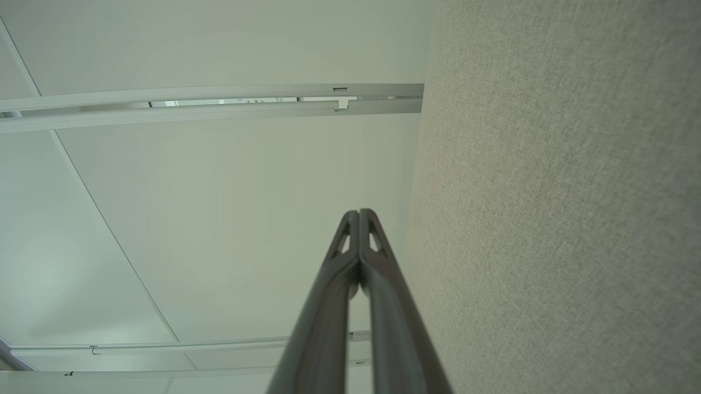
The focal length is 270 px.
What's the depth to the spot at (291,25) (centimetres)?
I'd estimate 56.5 cm.

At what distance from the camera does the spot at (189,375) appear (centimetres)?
Depth: 119.0 cm.

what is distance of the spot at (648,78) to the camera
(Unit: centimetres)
The spot at (648,78) sits about 10.7 cm away.

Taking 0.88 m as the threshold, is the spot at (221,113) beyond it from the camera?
no

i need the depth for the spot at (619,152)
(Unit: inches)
Estimated at 4.8 in.

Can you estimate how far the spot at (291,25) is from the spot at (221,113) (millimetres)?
About 259 mm, straight-line.

